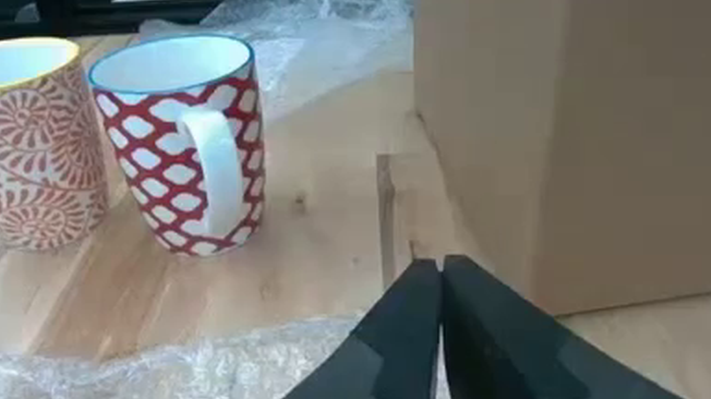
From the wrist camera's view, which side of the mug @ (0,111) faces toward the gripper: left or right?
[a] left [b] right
b
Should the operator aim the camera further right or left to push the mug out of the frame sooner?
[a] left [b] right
b
